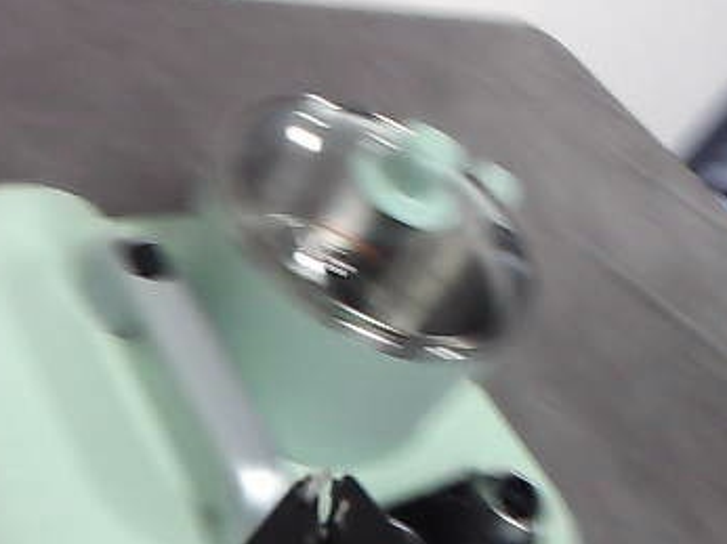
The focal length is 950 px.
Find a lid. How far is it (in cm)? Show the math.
Location: (366, 211)
Edges: (229, 142), (527, 303)
Apparent size = √((527 - 229)² + (303 - 142)²) = 339 px
Physical size ≈ 15.7 cm
Depth = focal length · physical size / apparent size = 950 · 15.7 / 339 = 44.0 cm
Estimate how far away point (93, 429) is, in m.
0.353
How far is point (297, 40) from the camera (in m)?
0.836
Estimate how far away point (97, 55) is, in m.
0.681
